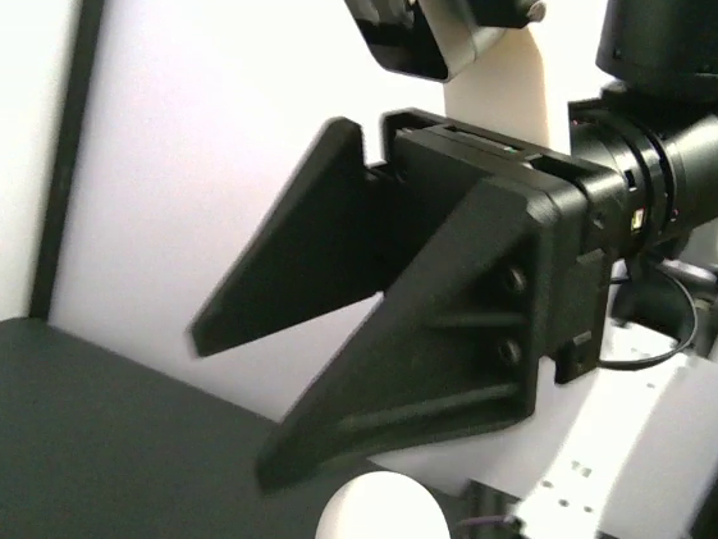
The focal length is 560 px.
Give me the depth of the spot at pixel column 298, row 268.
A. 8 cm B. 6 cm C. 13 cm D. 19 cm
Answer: D. 19 cm
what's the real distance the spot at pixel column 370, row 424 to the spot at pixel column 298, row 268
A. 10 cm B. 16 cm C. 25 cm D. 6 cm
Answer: D. 6 cm
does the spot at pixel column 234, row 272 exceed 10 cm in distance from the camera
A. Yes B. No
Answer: A. Yes
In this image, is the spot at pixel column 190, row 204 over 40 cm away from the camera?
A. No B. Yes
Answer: B. Yes
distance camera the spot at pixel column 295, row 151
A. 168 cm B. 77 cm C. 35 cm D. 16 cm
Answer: B. 77 cm
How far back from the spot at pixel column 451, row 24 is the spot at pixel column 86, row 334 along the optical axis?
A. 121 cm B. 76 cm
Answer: B. 76 cm
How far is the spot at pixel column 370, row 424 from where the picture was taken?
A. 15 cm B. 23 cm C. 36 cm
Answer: A. 15 cm
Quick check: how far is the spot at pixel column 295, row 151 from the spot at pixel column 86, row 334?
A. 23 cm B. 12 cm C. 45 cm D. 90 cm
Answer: C. 45 cm
